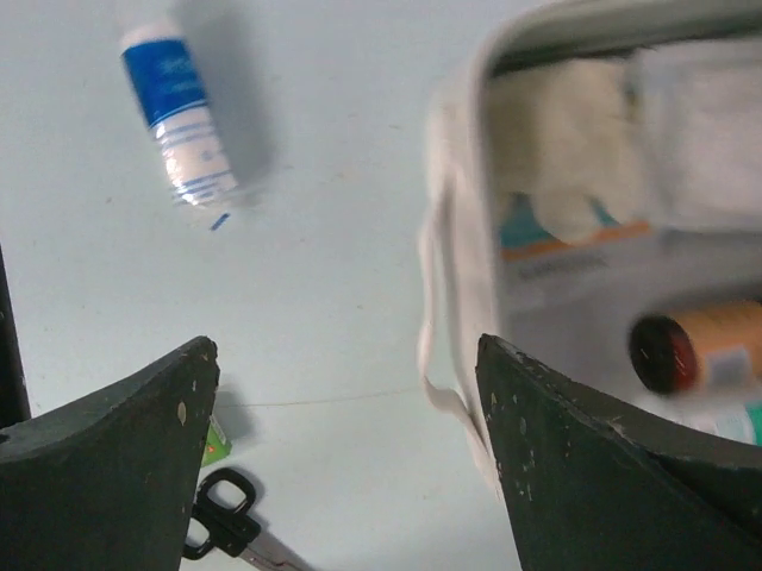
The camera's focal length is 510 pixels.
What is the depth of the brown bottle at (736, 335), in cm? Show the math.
Actual size ~ 4.4 cm
Endpoints: (732, 302), (742, 382)
Size in the image = sqrt((742 - 732)**2 + (382 - 302)**2) = 81 px
Depth = focal length * actual size / size in the image = 510 * 4.4 / 81 = 27.7 cm
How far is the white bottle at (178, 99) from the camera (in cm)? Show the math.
Actual size ~ 3.1 cm
Endpoints: (142, 113), (204, 90)
Size in the image = sqrt((204 - 142)**2 + (113 - 90)**2) = 66 px
Depth = focal length * actual size / size in the image = 510 * 3.1 / 66 = 24.0 cm
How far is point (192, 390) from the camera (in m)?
0.126
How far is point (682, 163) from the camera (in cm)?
25.8
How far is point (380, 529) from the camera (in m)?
0.320
